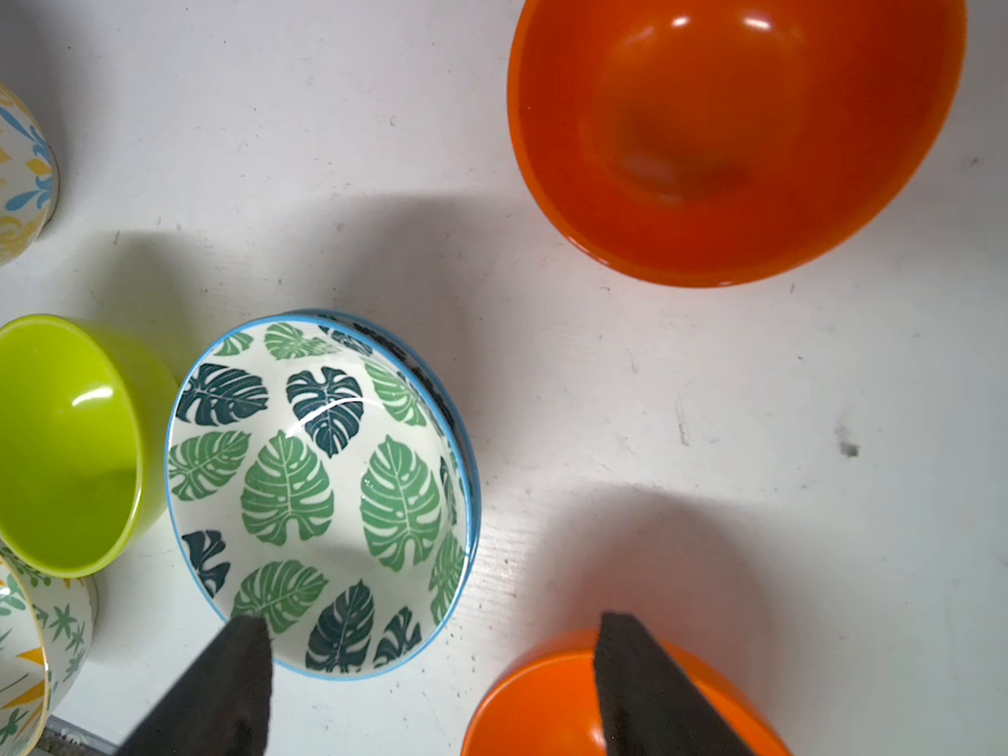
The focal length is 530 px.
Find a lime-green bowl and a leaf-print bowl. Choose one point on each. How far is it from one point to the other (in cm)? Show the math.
Lime-green bowl: at (73, 392), depth ≈ 27.2 cm
Leaf-print bowl: at (321, 468), depth ≈ 22.9 cm
Offset in the image plane ≈ 13.8 cm
Depth offset = 27.2 − 22.9 = 4.3 cm
Distance = √(offset in the image plane² + depth offset²) = √(13.8² + 4.3²) = 14.5 cm
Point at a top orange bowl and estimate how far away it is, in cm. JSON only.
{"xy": [738, 55], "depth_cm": 18.4}
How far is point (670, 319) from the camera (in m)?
0.204
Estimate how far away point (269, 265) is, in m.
0.257
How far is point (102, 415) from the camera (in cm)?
27.7
